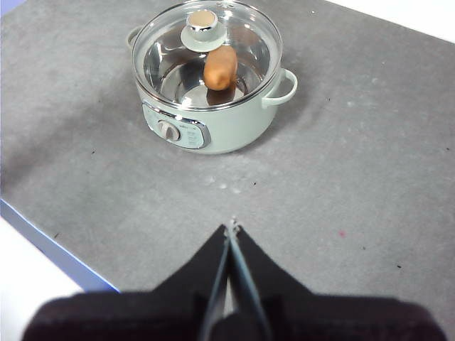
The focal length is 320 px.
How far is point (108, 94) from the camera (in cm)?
64.8
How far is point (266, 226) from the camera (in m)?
0.51
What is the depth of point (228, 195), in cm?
53.4
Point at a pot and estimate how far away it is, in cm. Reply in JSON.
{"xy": [209, 114], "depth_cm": 46.0}
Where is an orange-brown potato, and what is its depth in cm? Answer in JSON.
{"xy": [220, 67], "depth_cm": 53.8}
